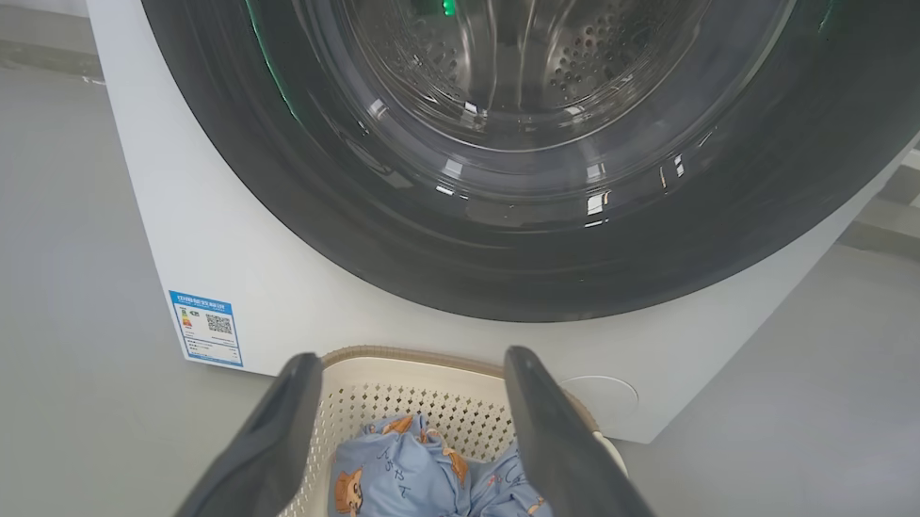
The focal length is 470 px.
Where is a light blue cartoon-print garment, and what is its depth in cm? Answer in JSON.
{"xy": [403, 481], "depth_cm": 39.8}
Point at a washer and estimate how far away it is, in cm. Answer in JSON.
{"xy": [483, 152], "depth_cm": 37.3}
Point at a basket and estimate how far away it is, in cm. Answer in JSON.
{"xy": [382, 382], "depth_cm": 48.0}
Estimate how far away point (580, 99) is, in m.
0.356
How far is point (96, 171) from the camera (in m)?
0.825
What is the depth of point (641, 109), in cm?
33.8
